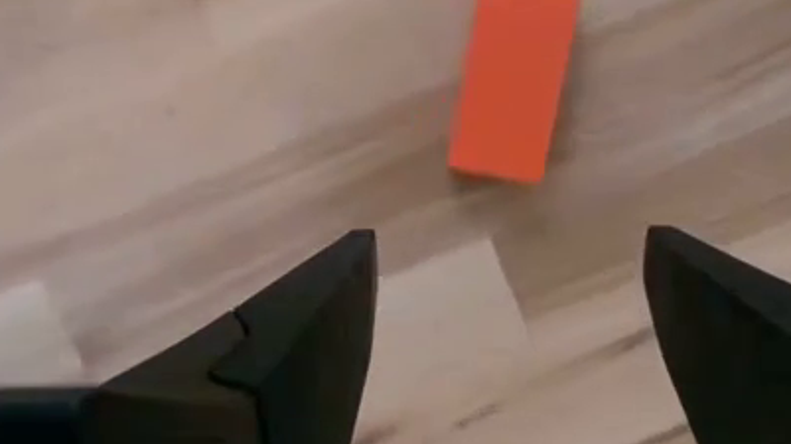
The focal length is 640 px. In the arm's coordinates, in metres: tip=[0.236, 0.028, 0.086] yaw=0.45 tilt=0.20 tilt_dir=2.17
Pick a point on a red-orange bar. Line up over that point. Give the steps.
Red-orange bar: pixel (517, 77)
Spot straight below the gripper: (501, 158)
Offset right in the image: about 0.004 m
Offset up in the image: about 0.025 m
Image right, in the arm's axes = (cos(yaw), sin(yaw)) = (cos(0.45), sin(0.45)) = (0.900, 0.435)
Image up, in the arm's axes = (-sin(yaw), cos(yaw)) = (-0.435, 0.900)
Move = offset right * image right + offset up * image up = 0.004 * (0.900, 0.435) + 0.025 * (-0.435, 0.900) = (-0.007, 0.024) m
Target = tip + move = (0.236, 0.028) + (-0.007, 0.024) = (0.229, 0.052) m
Length of the move = sqrt((-0.007)^2 + 0.024^2) = 0.025 m
Lined up to begin with (within 0.02 m)? 0.025 >= 0.02, so no
